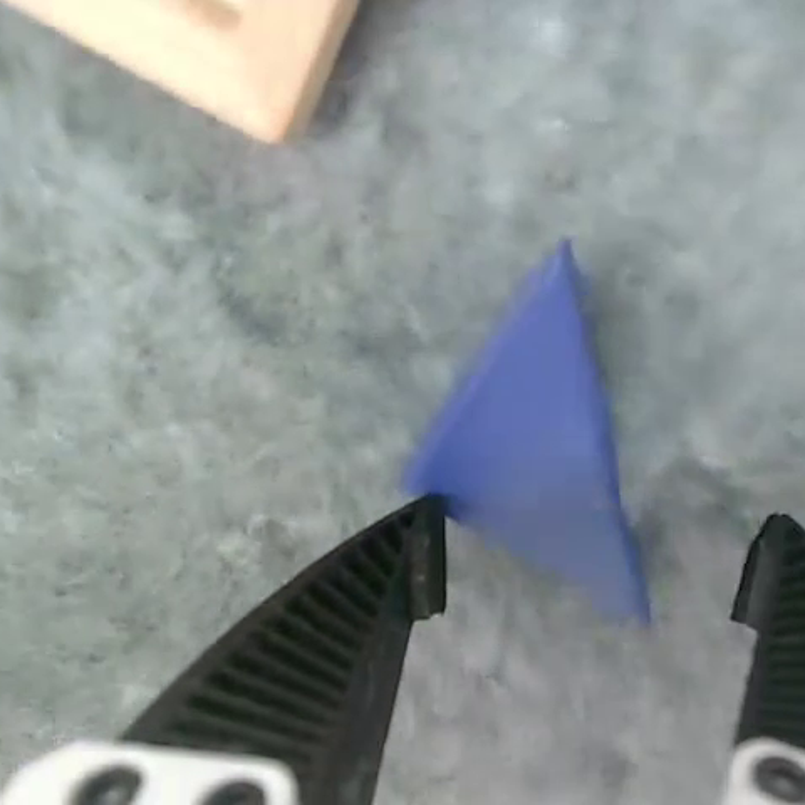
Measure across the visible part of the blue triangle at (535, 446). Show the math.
Actual size ≈ 3.5 cm
Edge pixels: (406, 474), (609, 431)
Apparent size = √((609 − 406)² + (474 − 431)²) = 208 px
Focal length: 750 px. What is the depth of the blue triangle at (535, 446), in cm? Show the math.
Depth = focal length × actual size ÷ apparent size = 750 × 3.5 ÷ 208 = 12.6 cm
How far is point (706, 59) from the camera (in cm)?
9.7
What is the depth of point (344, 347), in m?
0.12
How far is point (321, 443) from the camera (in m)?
0.13
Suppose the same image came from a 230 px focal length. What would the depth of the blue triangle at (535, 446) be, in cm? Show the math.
Depth = focal length × actual size ÷ apparent size = 230 × 3.5 ÷ 208 = 3.9 cm
